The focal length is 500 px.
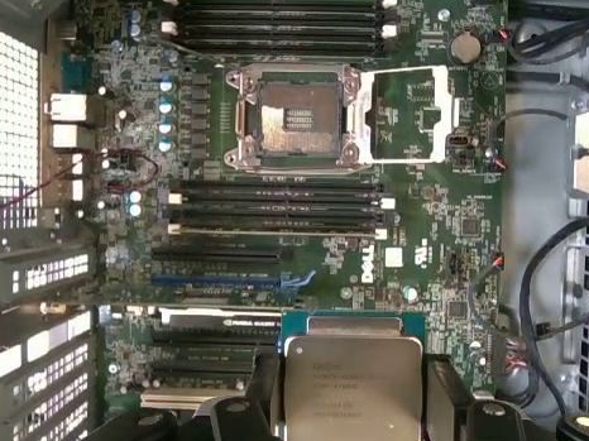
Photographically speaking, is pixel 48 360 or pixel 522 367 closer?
pixel 48 360

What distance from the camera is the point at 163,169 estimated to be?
13.97 inches

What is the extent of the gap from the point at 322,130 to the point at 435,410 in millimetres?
238

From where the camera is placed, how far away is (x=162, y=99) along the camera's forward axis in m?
0.353

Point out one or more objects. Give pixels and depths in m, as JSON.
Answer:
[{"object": "cpu", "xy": [355, 394], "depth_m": 0.155}]

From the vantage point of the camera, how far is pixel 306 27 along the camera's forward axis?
346mm

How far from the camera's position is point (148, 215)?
1.169 feet

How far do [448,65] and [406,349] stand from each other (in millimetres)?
251

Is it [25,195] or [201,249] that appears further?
[201,249]

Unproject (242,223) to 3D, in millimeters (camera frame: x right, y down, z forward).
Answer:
(-36, 2, 351)

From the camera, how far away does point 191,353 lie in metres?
0.359

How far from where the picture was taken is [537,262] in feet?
1.144

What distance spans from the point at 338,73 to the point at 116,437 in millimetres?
294

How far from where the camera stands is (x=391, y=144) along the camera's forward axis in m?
0.347

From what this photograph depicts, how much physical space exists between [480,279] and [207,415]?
27.9 cm

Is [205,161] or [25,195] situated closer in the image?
[25,195]

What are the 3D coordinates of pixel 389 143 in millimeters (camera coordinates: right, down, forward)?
(67, -54, 347)

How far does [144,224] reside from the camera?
0.357 meters
